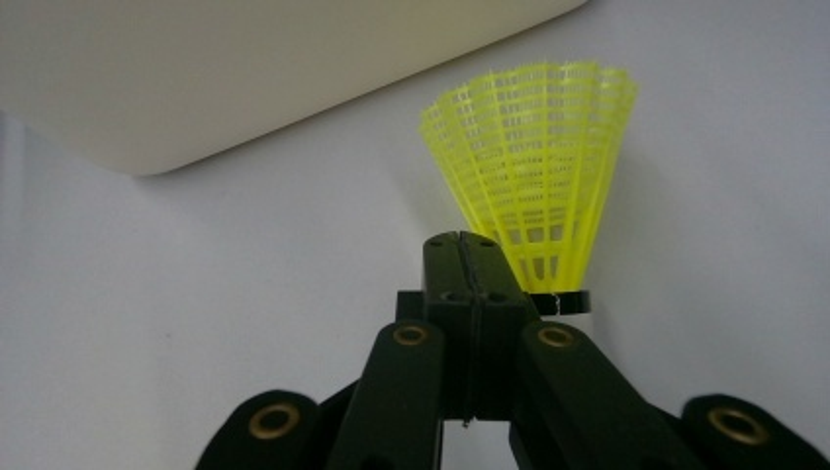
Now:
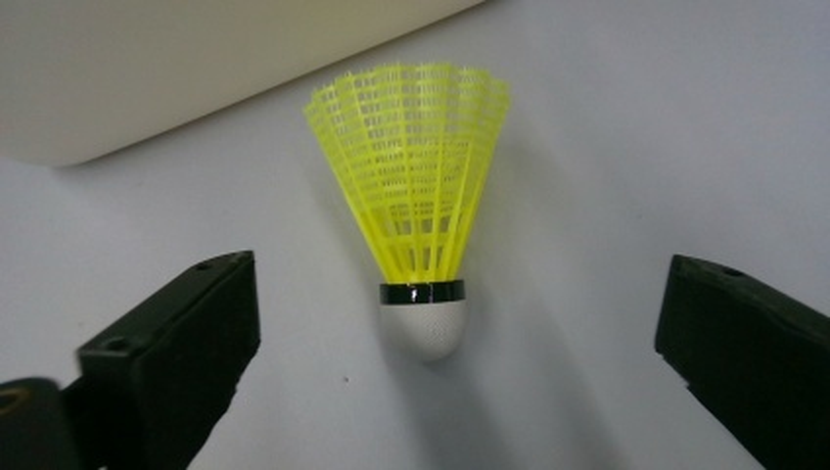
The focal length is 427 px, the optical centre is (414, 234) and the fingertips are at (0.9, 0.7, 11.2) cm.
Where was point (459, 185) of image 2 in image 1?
[593, 188]
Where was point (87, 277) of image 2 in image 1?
[173, 287]
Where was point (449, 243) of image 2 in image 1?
[578, 251]
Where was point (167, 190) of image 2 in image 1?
[253, 201]
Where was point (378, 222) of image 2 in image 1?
[503, 229]
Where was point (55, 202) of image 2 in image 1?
[137, 212]
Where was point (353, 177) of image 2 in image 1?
[481, 181]
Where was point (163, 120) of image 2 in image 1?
[251, 129]
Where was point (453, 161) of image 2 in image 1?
[590, 164]
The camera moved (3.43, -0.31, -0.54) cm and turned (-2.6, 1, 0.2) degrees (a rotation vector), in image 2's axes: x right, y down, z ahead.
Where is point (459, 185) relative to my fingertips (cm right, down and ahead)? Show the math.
Match in image 1: (593, 188)
Lens distortion: small
With the camera's turn undone = (593, 188) rotated by (2.6, -1, -0.2) degrees = (585, 168)
Parallax in x = 585 - 459 = 126 px
Pixels from centre = 585 - 414 = 171 px
Depth = (focal length · move right - pixels from centre · move ahead) / parallax = (427 · 3.43 - 171 · (-0.54)) / 126 = (1464.61 - (-92.34)) / 126 = 1556.95 / 126 = 12.4 cm
Right of the camera = (x - centre x) · depth / focal length = (459 - 414) · 12.4 / 427 = 1.3 cm
Down from the camera = (y - centre y) · depth / focal length = (185 - 234) · 12.4 / 427 = -1.4 cm
Offset = (right, down, depth) - fingertips = (1.3, -1.4, 12.4) - (0.9, 0.7, 11.2) = (0.4, -2.1, 1.2) cm
Between the fingers? no
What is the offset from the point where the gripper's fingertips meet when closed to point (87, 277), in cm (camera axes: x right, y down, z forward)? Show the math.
Match in image 1: (173, 287)
Lens distortion: small
With the camera's turn undone = (173, 287) rotated by (2.6, -1, -0.2) degrees = (164, 269)
Parallax in x = 164 - 87 = 77 px
Pixels from centre = 164 - 414 = -250 px
Depth = (focal length · move right - pixels from centre · move ahead) / parallax = (427 · 3.43 - (-250) · (-0.54)) / 77 = (1464.61 - 135) / 77 = 1329.61 / 77 = 17.3 cm
Right of the camera ≈ -13.5 cm
Down from the camera ≈ 1.7 cm
Offset = (right, down, depth) - fingertips = (-13.5, 1.7, 17.3) - (0.9, 0.7, 11.2) = (-14.4, 1.0, 6.1) cm
Between the fingers? no
